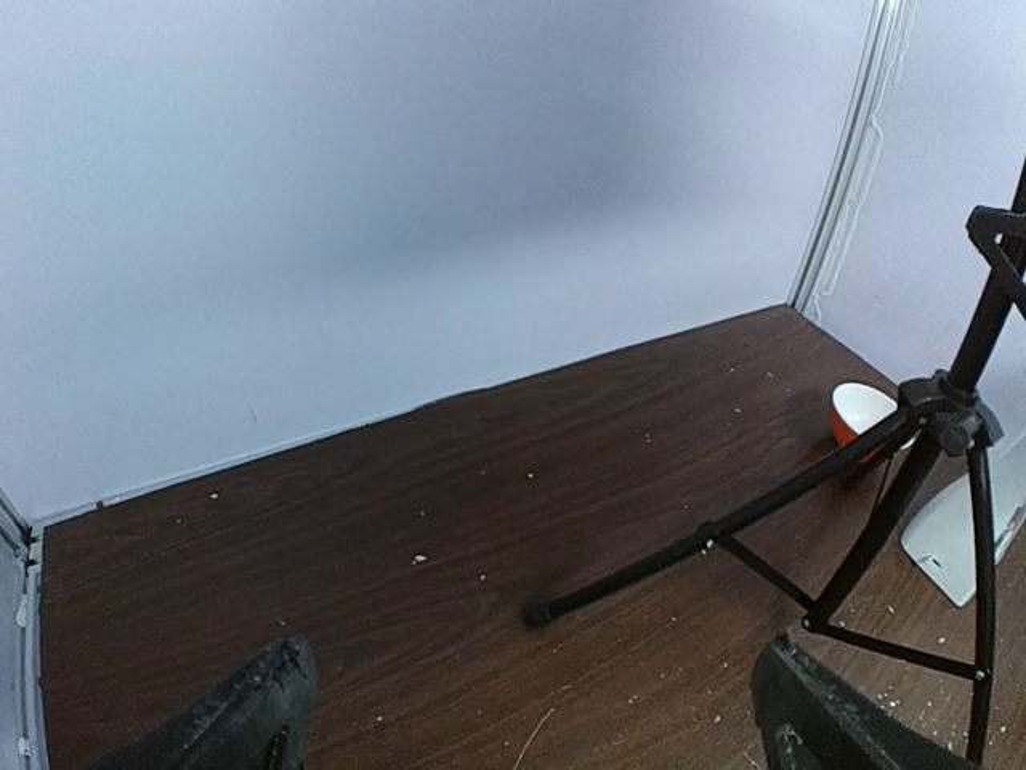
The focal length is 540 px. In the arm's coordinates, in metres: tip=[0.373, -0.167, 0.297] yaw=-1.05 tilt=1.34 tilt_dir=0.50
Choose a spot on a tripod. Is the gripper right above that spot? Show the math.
Tripod: pixel (941, 409)
Where the gripper would land: below the picture
Offset right in the picture ≈ 0.217 m
Offset up in the picture ≈ 0.135 m
Picture right, in the arm's axes = (cos(yaw), sin(yaw)) = (cos(-1.05), sin(-1.05)) = (0.498, -0.867)
Picture up, in the arm's axes = (-sin(yaw), cos(yaw)) = (0.867, 0.498)
Move = offset right × picture right + offset up × picture up = 0.217 × (0.498, -0.867) + 0.135 × (0.867, 0.498) = (0.225, -0.121) m
New position = tip + move = (0.373, -0.167) + (0.225, -0.121) = (0.598, -0.288) m
Length of the move = √(0.225² + (-0.121)²) = 0.255 m
Lined up (within 0.02 m)? 0.255 ≥ 0.02, so no
